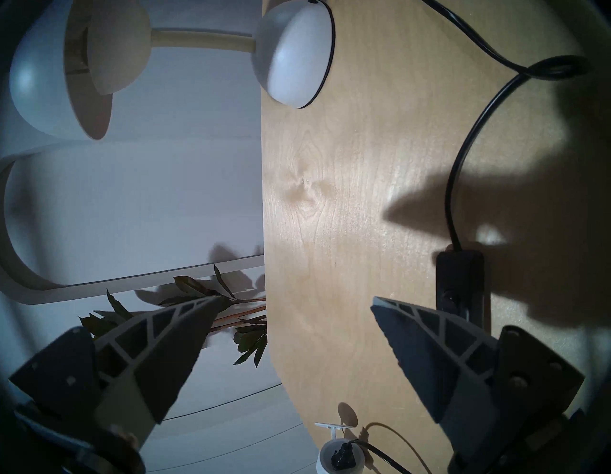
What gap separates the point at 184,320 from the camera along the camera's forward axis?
8.0 centimetres

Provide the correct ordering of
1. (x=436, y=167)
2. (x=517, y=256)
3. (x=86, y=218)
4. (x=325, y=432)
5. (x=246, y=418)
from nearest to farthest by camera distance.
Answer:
1. (x=517, y=256)
2. (x=436, y=167)
3. (x=325, y=432)
4. (x=86, y=218)
5. (x=246, y=418)

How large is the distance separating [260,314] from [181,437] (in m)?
1.39

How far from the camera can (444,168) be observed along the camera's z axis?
0.13m

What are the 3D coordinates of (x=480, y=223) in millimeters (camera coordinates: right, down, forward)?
(100, -7, 119)

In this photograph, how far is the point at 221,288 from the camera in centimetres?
139.4

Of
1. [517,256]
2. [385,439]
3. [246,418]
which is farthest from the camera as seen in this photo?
[246,418]

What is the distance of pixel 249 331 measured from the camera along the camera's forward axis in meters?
1.26

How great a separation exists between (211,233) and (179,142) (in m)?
0.58

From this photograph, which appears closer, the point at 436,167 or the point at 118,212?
the point at 436,167

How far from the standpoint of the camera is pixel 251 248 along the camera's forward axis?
5.383 feet

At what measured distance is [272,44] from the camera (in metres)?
0.20

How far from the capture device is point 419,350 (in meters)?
0.07

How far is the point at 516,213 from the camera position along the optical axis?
10.0 centimetres

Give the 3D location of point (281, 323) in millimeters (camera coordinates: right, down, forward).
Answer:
(-39, 172, 447)

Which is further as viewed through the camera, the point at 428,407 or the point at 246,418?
the point at 246,418

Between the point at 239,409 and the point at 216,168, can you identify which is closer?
the point at 216,168

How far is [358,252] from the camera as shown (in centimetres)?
21.6

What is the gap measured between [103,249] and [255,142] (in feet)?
3.74

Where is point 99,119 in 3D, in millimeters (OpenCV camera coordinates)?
(-199, -114, 189)

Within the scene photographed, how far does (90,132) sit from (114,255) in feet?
4.73

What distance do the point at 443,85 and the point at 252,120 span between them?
138.8cm

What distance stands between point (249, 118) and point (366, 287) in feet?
4.48
